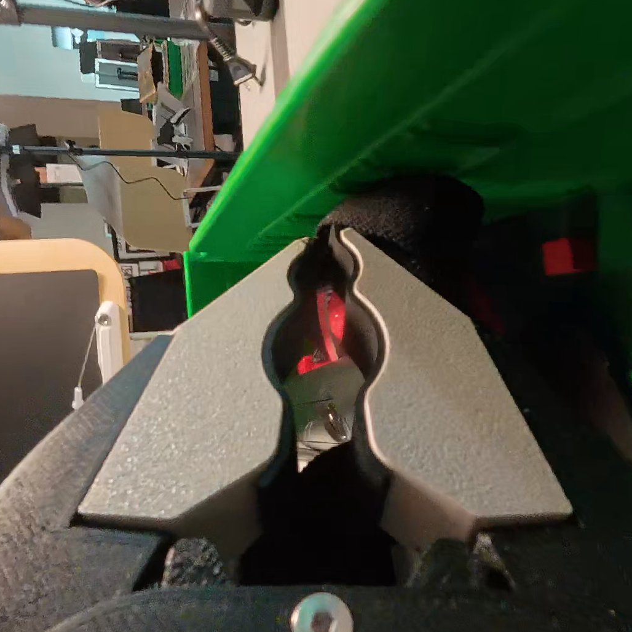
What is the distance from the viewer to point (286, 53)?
1.336 ft

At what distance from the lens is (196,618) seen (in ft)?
0.173

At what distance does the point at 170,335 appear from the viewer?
0.314 feet

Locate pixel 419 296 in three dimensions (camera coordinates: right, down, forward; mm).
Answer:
(22, -4, 104)

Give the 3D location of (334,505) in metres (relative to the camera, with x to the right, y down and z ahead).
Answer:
(0.004, 0.043, 0.115)

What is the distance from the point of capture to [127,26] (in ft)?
1.827

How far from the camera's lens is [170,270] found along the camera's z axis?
142.32 inches

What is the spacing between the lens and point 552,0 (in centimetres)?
6.3

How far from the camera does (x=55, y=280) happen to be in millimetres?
466

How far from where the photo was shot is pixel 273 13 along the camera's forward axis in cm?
42.7

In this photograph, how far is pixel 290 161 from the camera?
0.132m
